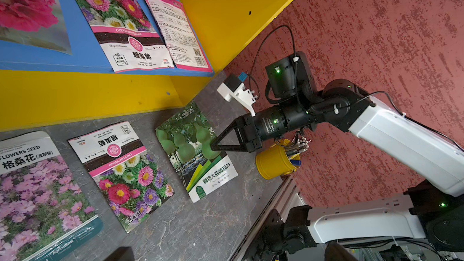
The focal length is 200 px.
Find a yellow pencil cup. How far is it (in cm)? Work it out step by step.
Pixel: (275, 165)
Endpoints: (259, 172), (287, 156)
Span in the image = √((287 − 259)² + (172 − 156)²) = 32 px
Actual span ≈ 10.8 cm
Depth = focal length × actual span / span in the image = 200 × 10.8 / 32 = 67.5 cm
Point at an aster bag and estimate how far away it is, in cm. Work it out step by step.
Pixel: (117, 160)
Endpoints: (97, 130), (151, 212)
Span in the image = √((151 − 97)² + (212 − 130)²) = 98 px
Actual span ≈ 17.1 cm
Depth = focal length × actual span / span in the image = 200 × 17.1 / 98 = 34.9 cm
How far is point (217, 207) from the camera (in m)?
0.49
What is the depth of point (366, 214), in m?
0.38
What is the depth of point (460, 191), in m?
0.29
